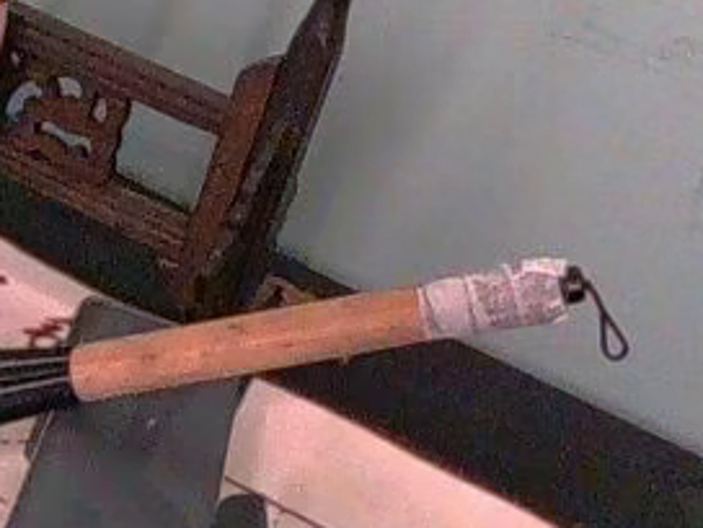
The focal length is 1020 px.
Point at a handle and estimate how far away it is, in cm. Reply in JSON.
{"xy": [520, 293], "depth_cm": 22.0}
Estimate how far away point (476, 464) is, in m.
0.379
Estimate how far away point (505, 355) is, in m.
0.453
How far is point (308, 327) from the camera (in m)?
0.223
